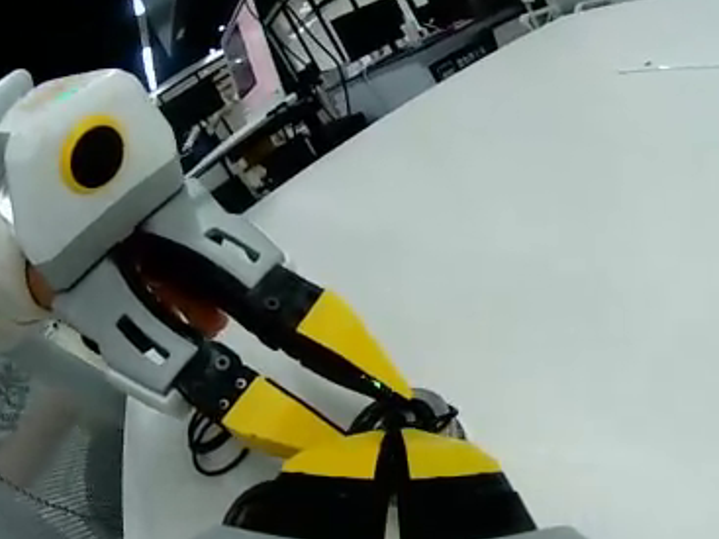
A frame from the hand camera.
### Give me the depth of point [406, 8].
Depth: 3.73 m.

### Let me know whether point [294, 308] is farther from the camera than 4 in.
Yes

